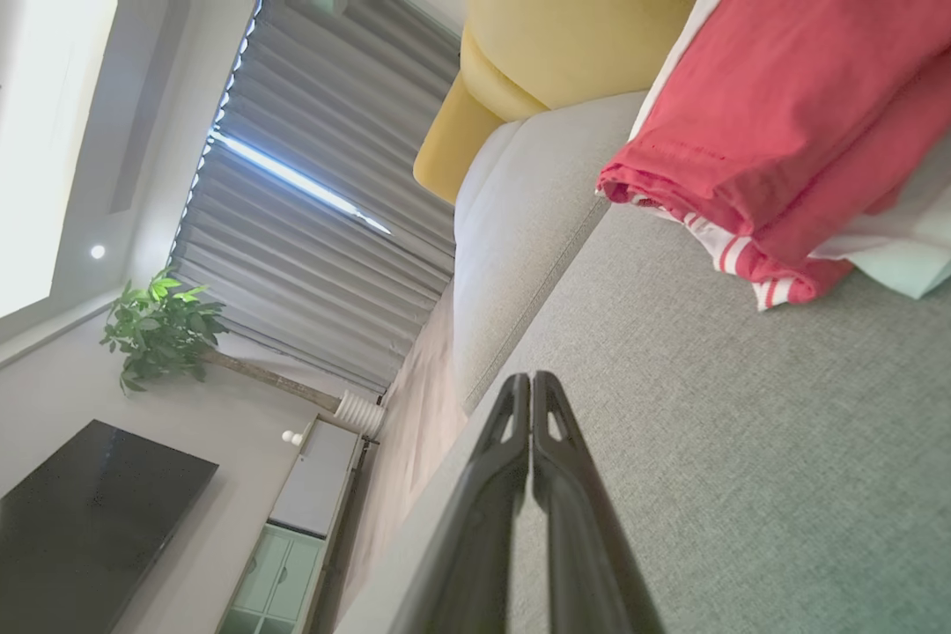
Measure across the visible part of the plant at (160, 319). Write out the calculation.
Actual size ≈ 71.0 cm
Opposite edges: (154, 276), (170, 377)
Size in the image = sqrt((170 - 154)^2 + (377 - 276)^2) = 102 px
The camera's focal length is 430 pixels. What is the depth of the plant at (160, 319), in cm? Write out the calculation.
Depth = focal length * actual size / size in the image = 430 * 71.0 / 102 = 299.3 cm
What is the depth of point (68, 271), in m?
2.791
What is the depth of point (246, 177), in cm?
329.4
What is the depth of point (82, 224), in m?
2.727
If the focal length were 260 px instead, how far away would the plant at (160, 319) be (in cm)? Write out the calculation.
Depth = focal length * actual size / size in the image = 260 * 71.0 / 102 = 181.0 cm
